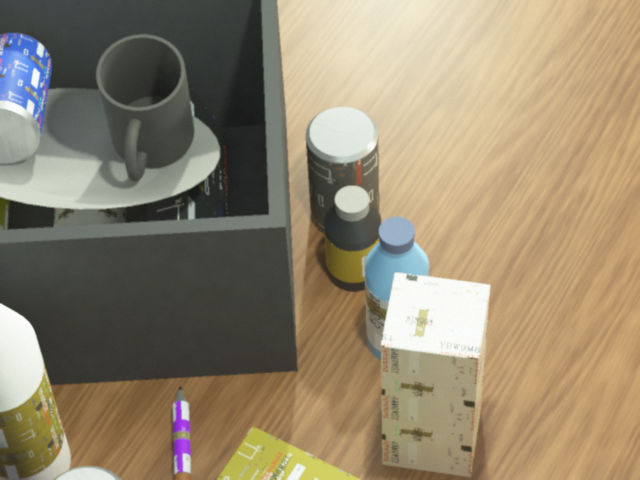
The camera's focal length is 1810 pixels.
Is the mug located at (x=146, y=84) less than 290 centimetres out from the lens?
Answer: yes
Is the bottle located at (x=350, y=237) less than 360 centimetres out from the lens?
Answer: yes
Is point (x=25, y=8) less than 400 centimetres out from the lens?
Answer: yes
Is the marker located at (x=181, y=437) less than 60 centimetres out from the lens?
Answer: no
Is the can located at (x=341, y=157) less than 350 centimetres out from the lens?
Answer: yes
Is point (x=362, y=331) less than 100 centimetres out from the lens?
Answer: no
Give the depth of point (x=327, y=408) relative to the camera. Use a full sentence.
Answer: Measured from the camera, point (x=327, y=408) is 161 centimetres away.
